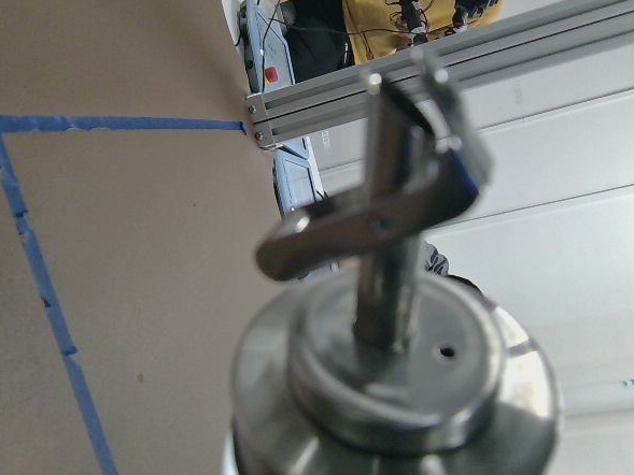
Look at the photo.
> The point at <173, 169> or the point at <410, 449>: which one is farther away from the camera? Reply in plain English.
The point at <173, 169> is more distant.
> The point at <40, 18> or the point at <303, 428>: which one is farther away from the camera? Reply in plain English.
The point at <40, 18> is more distant.
> what is distance of the point at <376, 262> to the camera
Reply in plain English.
The depth is 121 millimetres.
> Depth of the point at <545, 399> from the viewer? Reply in plain English.
I'd estimate 127 millimetres.
